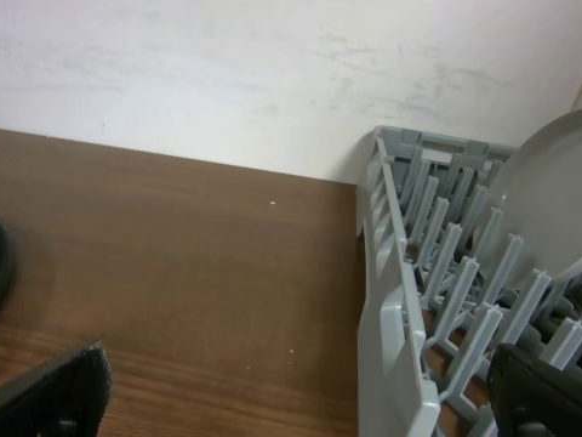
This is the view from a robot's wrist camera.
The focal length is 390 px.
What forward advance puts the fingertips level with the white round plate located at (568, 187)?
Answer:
27.5 centimeters
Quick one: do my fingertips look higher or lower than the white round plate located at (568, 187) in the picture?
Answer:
lower
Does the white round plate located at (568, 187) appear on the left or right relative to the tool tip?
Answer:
right
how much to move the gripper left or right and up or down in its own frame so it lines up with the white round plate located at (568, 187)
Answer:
right: 25.6 centimeters, then down: 5.6 centimeters
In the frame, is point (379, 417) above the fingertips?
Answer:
no
